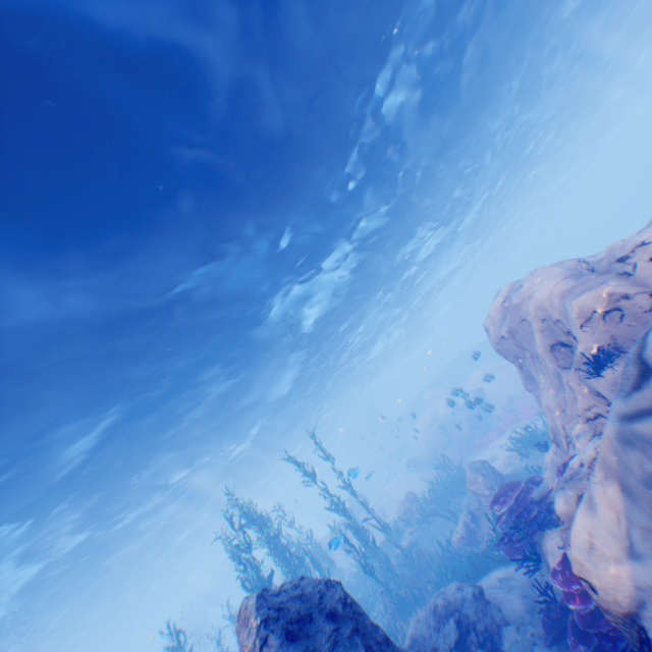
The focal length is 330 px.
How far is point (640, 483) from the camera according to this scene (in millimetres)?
3891

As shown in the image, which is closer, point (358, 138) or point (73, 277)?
point (73, 277)

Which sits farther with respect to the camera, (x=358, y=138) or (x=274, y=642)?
(x=358, y=138)

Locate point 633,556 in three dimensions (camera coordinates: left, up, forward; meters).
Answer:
(-3.57, -2.68, 3.79)

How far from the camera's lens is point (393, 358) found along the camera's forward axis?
49.5m

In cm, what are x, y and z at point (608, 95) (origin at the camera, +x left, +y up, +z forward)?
(-2818, 2300, 3250)

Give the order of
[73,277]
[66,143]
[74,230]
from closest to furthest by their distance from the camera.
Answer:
1. [66,143]
2. [74,230]
3. [73,277]

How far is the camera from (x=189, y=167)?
819 centimetres

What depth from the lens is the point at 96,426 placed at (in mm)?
12375

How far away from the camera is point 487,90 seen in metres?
15.7

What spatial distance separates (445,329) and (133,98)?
238ft

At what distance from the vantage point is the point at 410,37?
33.6 ft

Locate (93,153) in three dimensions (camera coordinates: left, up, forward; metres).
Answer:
(4.73, 3.51, 6.62)

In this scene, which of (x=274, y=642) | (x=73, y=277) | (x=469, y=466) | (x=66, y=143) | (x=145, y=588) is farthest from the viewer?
(x=145, y=588)

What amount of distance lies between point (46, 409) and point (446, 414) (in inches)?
1123

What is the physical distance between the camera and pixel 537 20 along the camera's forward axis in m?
14.6

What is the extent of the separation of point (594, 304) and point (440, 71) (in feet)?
36.3

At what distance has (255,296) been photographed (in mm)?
13875

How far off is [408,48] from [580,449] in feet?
40.2

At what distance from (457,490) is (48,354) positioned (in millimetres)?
18408

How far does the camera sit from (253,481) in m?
38.9

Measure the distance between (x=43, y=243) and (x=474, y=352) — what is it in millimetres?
14733

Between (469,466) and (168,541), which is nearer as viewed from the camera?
(469,466)
